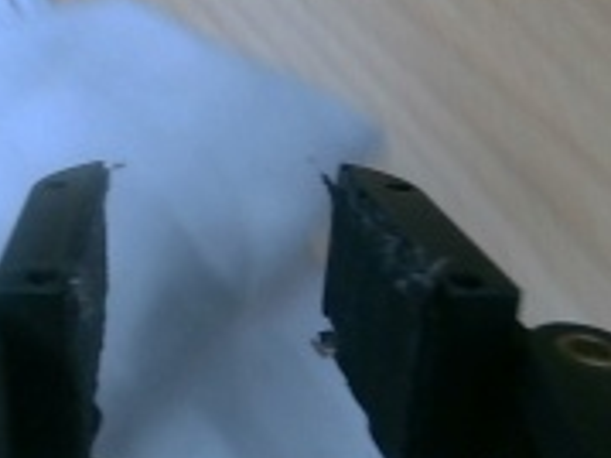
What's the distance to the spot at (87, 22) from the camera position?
Maybe 16.9 cm.

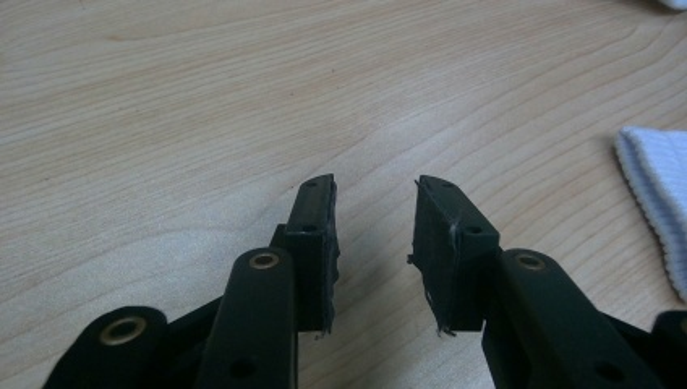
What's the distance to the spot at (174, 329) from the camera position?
Maybe 6.4 cm.

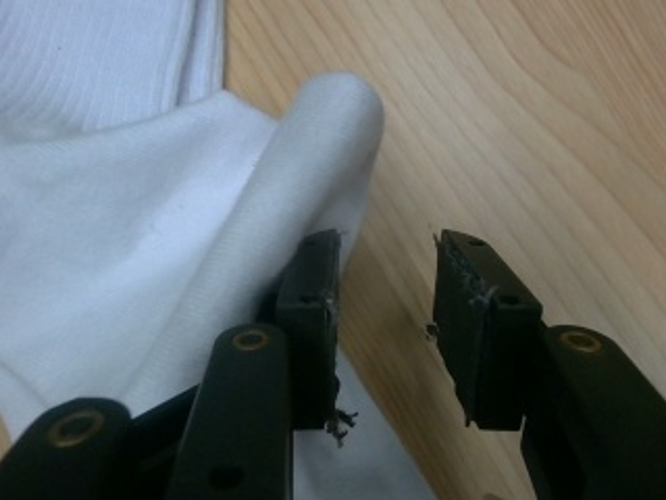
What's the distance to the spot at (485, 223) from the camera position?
Maybe 12.3 cm.

